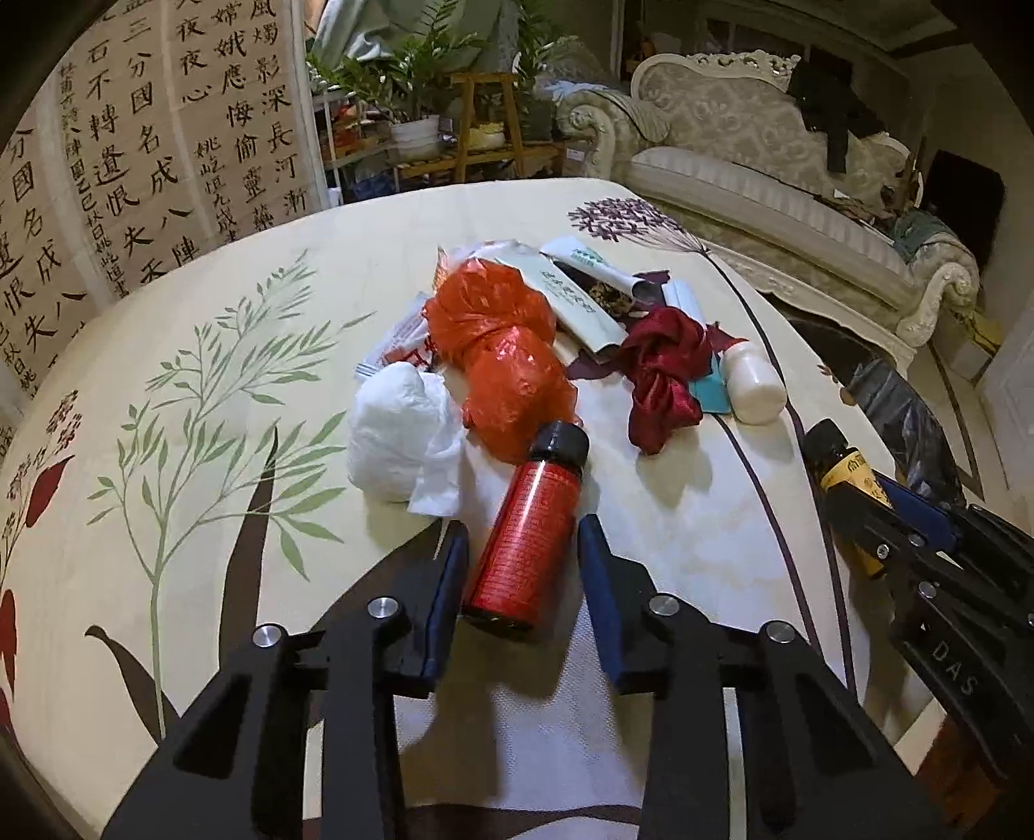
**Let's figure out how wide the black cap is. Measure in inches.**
0.7 inches

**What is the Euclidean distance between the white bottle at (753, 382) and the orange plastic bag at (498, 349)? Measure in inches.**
4.1 inches

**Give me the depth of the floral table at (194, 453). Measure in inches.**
5.8 inches

